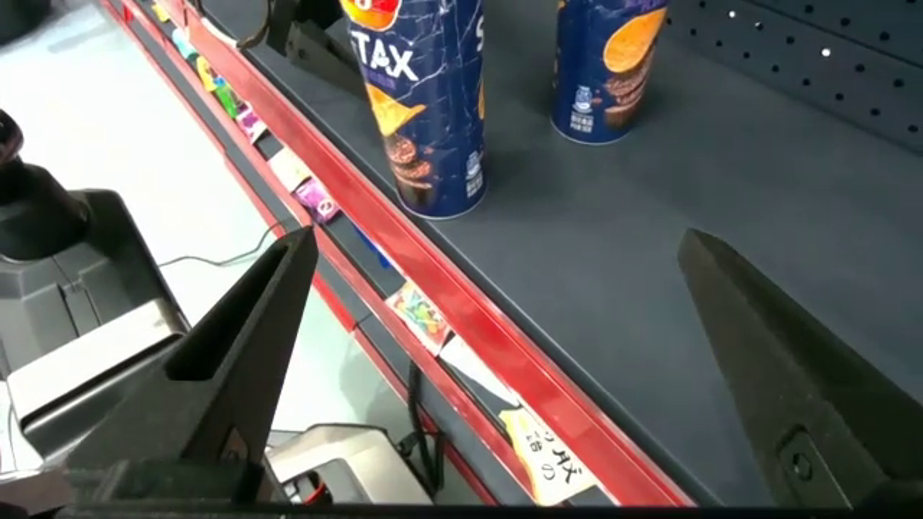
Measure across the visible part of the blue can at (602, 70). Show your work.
Real size: about 6.0 cm
Endpoints: (556, 68), (648, 73)
Size in pixels = sqrt((648 - 556)^2 + (73 - 68)^2) = 92 px
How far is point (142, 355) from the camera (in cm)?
44.0
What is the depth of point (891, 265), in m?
0.283
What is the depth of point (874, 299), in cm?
27.2
